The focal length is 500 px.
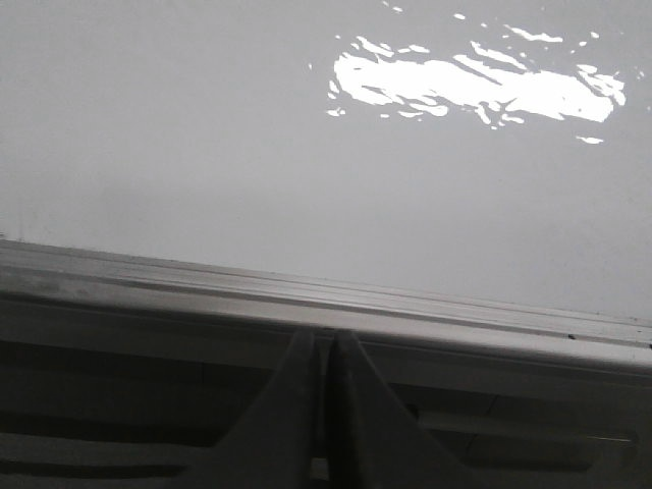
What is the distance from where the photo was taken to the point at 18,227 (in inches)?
7.26

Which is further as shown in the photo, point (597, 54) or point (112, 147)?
point (597, 54)

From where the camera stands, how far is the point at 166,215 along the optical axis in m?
0.19

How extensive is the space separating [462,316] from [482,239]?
3.3 centimetres

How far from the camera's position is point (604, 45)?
217 mm

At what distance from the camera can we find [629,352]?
0.19 meters

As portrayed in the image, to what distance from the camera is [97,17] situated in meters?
0.20

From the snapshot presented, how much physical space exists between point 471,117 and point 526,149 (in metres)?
0.03

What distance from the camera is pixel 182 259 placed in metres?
0.19

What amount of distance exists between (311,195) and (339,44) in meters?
0.06

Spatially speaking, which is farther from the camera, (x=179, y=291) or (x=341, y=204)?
(x=341, y=204)

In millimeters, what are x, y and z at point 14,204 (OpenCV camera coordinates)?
(-114, -7, 186)

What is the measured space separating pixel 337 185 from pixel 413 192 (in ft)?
0.10

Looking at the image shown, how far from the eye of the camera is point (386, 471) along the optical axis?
65 millimetres

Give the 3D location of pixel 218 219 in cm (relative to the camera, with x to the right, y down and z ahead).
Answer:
(-4.1, -0.2, 19.2)

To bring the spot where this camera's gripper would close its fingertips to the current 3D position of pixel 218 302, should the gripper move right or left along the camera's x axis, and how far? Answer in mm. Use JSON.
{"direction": "left", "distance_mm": 37}

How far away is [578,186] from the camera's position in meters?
0.21

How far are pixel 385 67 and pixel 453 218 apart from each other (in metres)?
0.07

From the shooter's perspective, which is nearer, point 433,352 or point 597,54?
point 433,352

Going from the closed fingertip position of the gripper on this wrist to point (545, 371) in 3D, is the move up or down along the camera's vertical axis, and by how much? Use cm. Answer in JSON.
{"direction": "down", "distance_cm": 2.3}

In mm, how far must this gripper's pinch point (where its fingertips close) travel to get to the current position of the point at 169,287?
81

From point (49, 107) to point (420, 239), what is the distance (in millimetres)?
151

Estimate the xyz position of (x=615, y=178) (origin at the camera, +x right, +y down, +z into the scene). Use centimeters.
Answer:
(11.9, -1.9, 20.9)

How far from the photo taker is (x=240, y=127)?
0.649 feet

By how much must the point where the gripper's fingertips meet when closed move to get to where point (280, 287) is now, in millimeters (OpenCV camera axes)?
(-16, -10, 65)
